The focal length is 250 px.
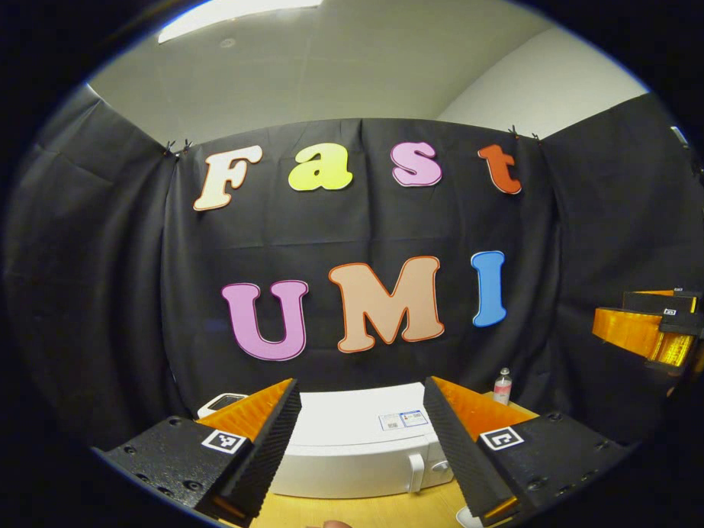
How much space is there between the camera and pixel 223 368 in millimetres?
672

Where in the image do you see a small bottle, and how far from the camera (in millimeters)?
[502,385], 556 millimeters

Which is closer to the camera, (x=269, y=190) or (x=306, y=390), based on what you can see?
(x=306, y=390)

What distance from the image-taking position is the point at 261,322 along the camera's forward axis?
706 millimetres

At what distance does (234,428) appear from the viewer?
0.238 feet

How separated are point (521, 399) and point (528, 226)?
0.819 metres

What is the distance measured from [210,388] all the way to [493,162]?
1.414 meters

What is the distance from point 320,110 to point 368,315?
2.513m

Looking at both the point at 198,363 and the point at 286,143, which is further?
the point at 286,143

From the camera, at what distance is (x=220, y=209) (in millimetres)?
759

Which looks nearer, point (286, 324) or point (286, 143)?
point (286, 324)

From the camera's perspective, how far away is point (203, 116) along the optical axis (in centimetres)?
163.5

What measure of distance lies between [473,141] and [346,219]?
0.650 meters

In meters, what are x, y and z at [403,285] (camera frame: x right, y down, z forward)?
(0.153, 0.073, 0.705)

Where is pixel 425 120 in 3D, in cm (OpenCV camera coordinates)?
(30.0, -68.2, 82.2)

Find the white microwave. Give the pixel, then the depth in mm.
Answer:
(354, 442), 294 mm

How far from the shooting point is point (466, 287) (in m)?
0.720

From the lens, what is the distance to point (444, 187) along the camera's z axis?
767 mm

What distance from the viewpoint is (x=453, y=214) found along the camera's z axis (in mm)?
746
